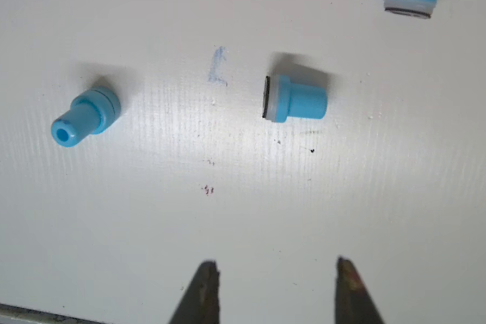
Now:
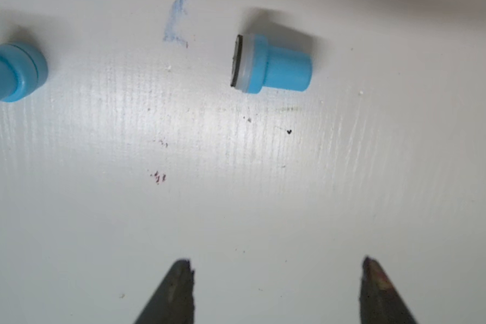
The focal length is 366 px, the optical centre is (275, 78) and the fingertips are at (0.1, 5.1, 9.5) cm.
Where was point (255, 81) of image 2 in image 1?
[281, 113]
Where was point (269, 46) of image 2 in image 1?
[291, 85]
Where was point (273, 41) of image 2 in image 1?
[295, 80]
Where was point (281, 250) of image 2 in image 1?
[310, 250]
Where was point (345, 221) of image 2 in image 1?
[364, 225]
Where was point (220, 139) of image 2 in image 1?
[256, 158]
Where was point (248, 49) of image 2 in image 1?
[275, 88]
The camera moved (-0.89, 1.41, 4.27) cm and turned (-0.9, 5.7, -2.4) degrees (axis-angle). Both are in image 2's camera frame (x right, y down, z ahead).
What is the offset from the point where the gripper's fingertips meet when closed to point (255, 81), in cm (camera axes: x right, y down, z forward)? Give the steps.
Match in image 1: (281, 113)
Lens distortion: small, but non-square pixels can throw off triangulation
Depth ≈ 16.6 cm
Right of the camera = (x - centre x) * depth / focal length = (255 - 275) * 16.6 / 366 = -0.9 cm
Down from the camera = (y - centre y) * depth / focal length = (81 - 78) * 16.6 / 366 = 0.1 cm
Offset = (right, down, depth) - fingertips = (-0.9, 0.1, 16.6) - (0.1, 5.1, 9.5) = (-1.0, -5.0, 7.1) cm
Would closing now pinch that exact spot? no
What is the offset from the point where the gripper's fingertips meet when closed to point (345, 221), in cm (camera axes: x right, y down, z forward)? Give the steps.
Match in image 1: (364, 225)
Lens distortion: small
With the camera's turn undone = (364, 225) rotated by (0.9, -5.7, 2.4) degrees = (320, 219)
Disparity in x = 320 - 345 = -25 px
Pixels from centre = 320 - 275 = 45 px
Depth = (focal length * move right - pixels from centre * move ahead) / disparity = (366 * (-0.89) - 45 * 4.27) / (-25) = (-325.74 - 192.15) / (-25) = -517.89 / (-25) = 20.7 cm
Right of the camera ≈ 4.0 cm
Down from the camera ≈ 7.5 cm
Offset = (right, down, depth) - fingertips = (4.0, 7.5, 20.7) - (0.1, 5.1, 9.5) = (3.9, 2.4, 11.2) cm
Would closing now pinch that exact spot? no
